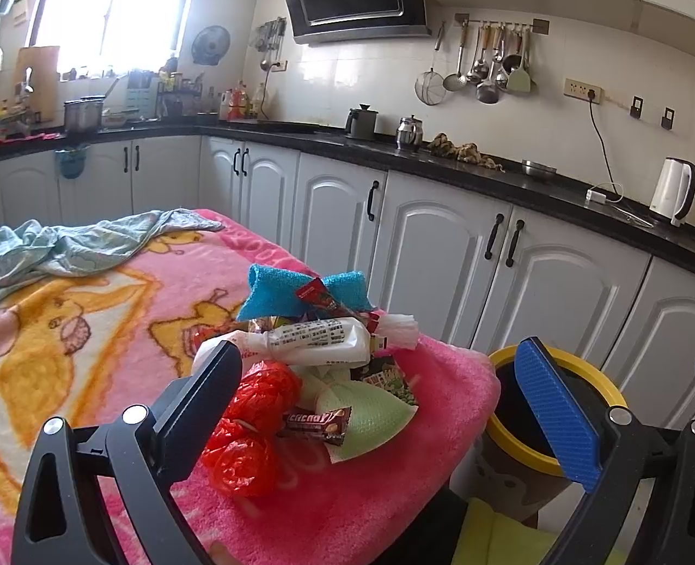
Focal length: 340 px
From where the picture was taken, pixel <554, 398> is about 0.08 meters away.
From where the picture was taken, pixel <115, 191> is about 1.35 meters away.
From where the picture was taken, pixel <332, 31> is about 1.44 meters away.
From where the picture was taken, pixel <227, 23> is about 1.79 meters away.
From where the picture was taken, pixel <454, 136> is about 1.33 meters away.
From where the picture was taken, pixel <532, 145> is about 1.12 meters away.
